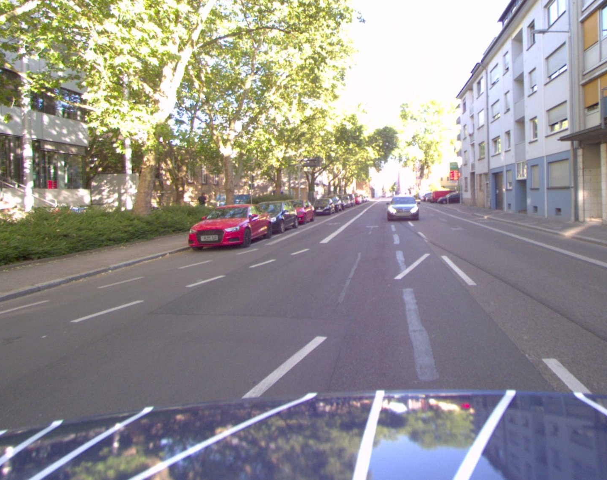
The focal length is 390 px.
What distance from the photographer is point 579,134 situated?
13.0 metres

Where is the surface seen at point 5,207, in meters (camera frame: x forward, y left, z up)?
(18.84, 11.91, 1.51)

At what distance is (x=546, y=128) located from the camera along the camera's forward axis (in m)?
17.9

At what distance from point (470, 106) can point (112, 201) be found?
120ft

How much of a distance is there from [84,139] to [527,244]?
100ft

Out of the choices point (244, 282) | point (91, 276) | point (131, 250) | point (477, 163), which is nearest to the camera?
point (244, 282)

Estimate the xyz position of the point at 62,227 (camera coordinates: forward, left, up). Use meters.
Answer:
(13.28, 6.91, 0.51)

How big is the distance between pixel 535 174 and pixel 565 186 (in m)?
4.00

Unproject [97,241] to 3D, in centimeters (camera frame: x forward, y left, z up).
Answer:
(1348, 604, 7)

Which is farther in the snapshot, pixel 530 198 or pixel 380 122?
pixel 380 122

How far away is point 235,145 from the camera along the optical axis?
26.4 metres

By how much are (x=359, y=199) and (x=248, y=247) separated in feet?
171

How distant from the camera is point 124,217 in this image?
1659 centimetres

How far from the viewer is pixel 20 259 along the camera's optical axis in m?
10.8

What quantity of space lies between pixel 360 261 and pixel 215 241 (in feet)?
16.1

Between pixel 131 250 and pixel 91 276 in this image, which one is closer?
pixel 91 276

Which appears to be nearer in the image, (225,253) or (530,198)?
(225,253)

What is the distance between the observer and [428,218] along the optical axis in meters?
23.6

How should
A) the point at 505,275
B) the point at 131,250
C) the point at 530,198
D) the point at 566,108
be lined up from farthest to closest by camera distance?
the point at 530,198, the point at 566,108, the point at 131,250, the point at 505,275

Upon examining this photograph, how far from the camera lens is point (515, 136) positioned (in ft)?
75.5

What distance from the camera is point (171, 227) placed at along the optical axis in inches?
668

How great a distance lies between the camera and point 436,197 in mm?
55851

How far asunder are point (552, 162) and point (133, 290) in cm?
1894
